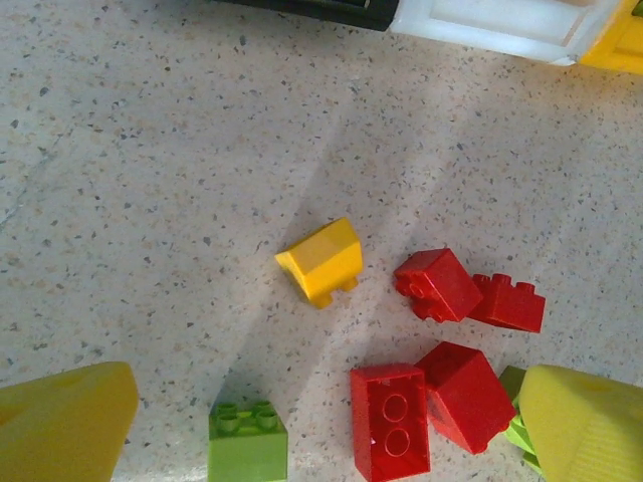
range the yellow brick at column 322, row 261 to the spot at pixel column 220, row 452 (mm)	86
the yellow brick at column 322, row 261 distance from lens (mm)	170
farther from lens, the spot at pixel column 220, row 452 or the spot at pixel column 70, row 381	spot at pixel column 220, row 452
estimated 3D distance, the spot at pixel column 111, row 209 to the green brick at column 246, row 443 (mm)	117
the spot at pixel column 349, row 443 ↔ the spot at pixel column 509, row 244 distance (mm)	149
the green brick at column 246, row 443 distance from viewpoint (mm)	155
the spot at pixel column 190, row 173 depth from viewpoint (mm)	188
